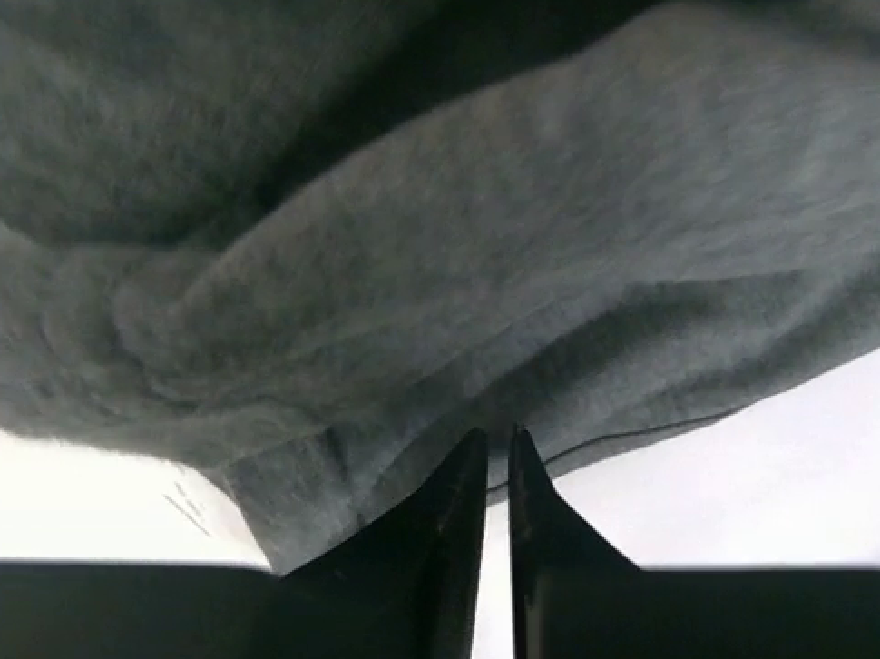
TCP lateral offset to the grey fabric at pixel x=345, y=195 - Left 12 mm
